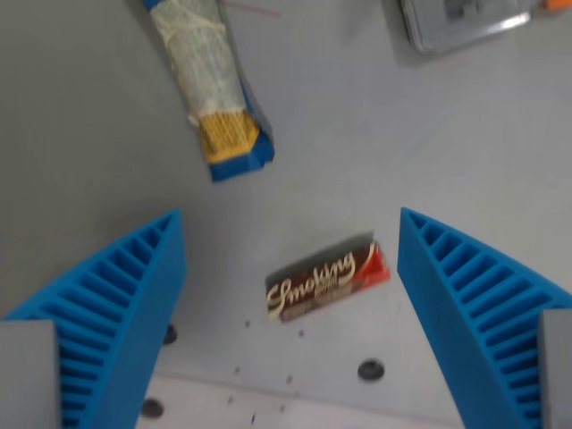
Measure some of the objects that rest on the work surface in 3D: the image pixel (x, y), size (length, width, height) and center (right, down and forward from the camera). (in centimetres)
brown rolling paper pack: [290, 297], [7.5, 2.3, 2.3], [2.5, 4.2, 32.8] cm

